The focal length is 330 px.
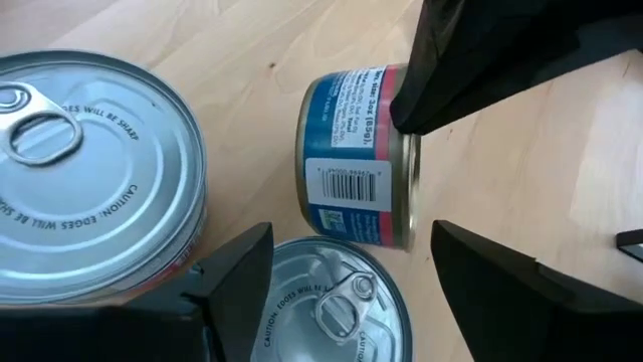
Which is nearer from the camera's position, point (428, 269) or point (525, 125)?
point (428, 269)

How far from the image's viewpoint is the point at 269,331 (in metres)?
0.134

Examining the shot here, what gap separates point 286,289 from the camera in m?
0.141

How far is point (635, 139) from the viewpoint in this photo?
29.0cm

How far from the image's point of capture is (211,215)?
0.562 ft

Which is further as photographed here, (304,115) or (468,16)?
(304,115)

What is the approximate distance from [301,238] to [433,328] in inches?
3.85

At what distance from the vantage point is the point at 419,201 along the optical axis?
208mm

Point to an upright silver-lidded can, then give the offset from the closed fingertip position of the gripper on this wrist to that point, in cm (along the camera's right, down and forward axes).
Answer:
[332,301], offset (-0.5, 3.5, 3.6)

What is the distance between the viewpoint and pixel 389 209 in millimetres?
119

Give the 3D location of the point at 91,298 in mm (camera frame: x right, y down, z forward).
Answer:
(-74, 38, 105)

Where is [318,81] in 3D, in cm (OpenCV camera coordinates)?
(0.0, -4.2, 13.6)

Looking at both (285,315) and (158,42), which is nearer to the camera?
(285,315)

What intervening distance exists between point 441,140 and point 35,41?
252 mm

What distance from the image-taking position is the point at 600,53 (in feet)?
0.233

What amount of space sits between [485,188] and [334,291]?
143 millimetres

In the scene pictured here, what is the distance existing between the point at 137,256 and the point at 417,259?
15.0 centimetres

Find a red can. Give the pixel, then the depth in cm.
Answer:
(90, 172), 10.7 cm

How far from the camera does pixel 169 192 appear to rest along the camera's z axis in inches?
4.41
